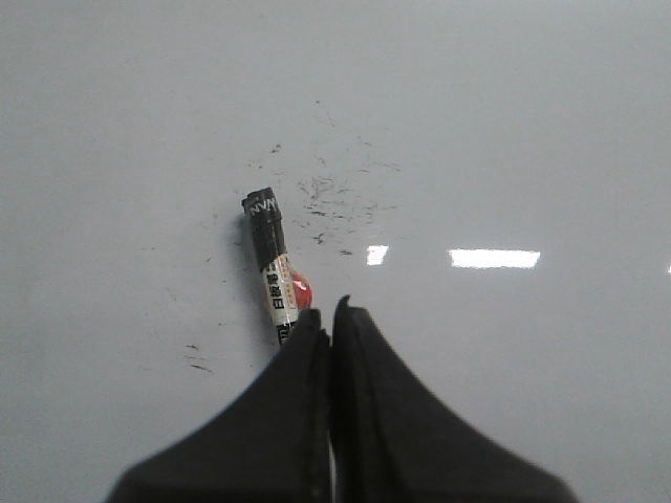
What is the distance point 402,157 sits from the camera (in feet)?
1.09

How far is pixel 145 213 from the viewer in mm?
327

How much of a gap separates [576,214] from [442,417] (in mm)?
290

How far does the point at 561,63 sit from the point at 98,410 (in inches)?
14.36

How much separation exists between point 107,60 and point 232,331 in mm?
193

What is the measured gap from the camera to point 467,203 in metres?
0.33

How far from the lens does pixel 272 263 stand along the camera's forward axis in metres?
0.30

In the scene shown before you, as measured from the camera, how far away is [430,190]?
33.0 cm

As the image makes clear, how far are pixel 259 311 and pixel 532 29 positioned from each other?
0.26 metres

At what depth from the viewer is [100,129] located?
1.089 feet

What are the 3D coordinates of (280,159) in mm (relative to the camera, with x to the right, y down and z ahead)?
(-36, -44, 331)

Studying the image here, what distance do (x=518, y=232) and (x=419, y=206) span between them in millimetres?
64

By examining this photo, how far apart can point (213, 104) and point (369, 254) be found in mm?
140

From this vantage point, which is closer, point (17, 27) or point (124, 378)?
point (124, 378)

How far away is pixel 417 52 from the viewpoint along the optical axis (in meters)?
0.34

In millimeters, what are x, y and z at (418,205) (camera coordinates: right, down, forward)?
(53, -14, 329)

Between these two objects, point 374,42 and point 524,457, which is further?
point 374,42

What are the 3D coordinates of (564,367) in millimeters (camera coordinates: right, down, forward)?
(139, 85, 317)

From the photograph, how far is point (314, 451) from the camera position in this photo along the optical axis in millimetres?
66

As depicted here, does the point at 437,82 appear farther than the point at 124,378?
Yes

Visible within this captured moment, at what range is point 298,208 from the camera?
328 mm
